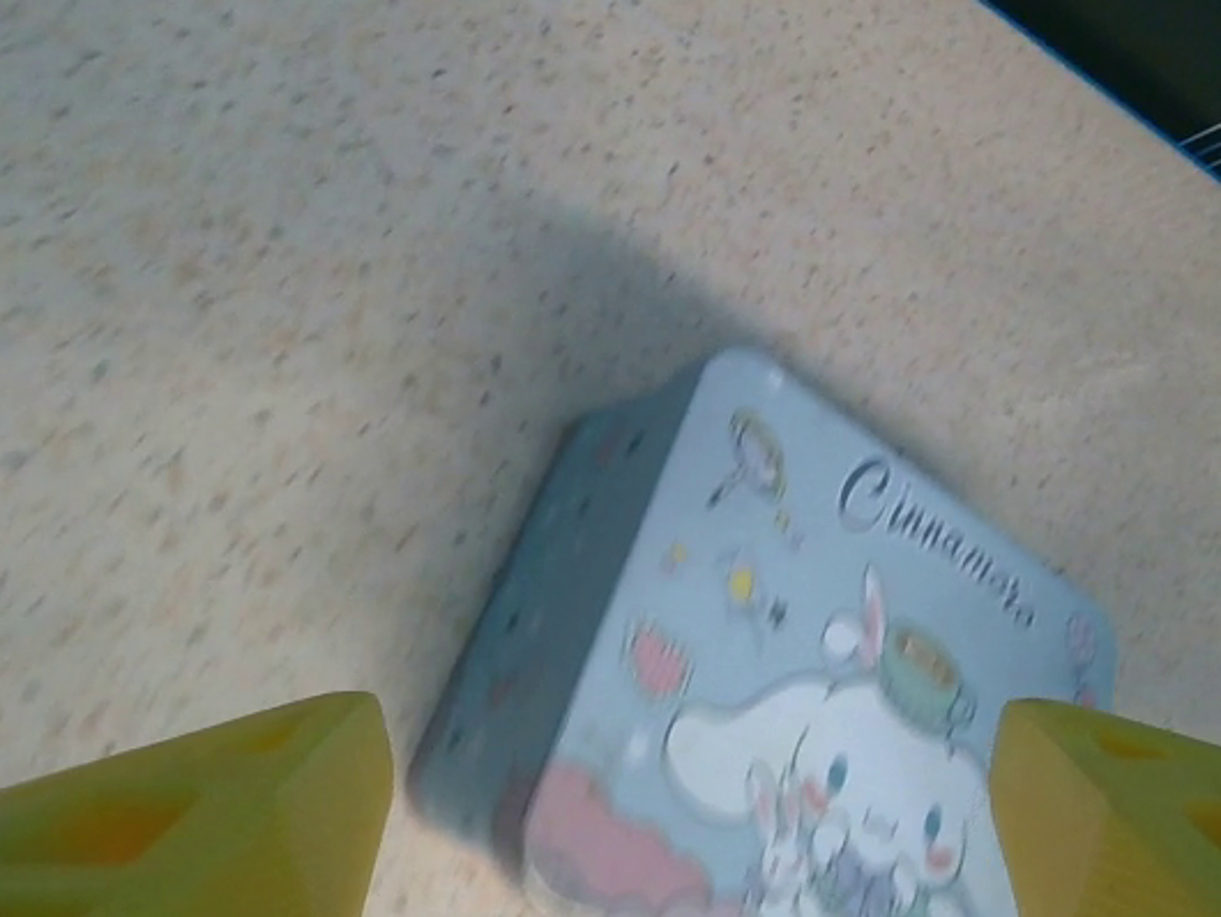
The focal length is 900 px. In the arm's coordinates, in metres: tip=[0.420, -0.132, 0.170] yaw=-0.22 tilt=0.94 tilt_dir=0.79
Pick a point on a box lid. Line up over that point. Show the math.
Box lid: pixel (816, 717)
Spot straight below the gripper: (308, 700)
Error right in the image: about 0.095 m
Error up in the image: about -0.002 m
Image right, in the arm's axes = (cos(yaw), sin(yaw)) = (cos(-0.22), sin(-0.22)) = (0.976, -0.218)
Image up, in the arm's axes = (-sin(yaw), cos(yaw)) = (0.218, 0.976)
Move = error right * image right + error up * image up = 0.095 * (0.976, -0.218) + (-0.002) * (0.218, 0.976) = (0.092, -0.023) m
New position = tip + move = (0.420, -0.132) + (0.092, -0.023) = (0.512, -0.155) m
Length of the move = sqrt(0.092^2 + (-0.023)^2) = 0.095 m
Lined up already (within 0.02 m)? 0.095 >= 0.02, so no
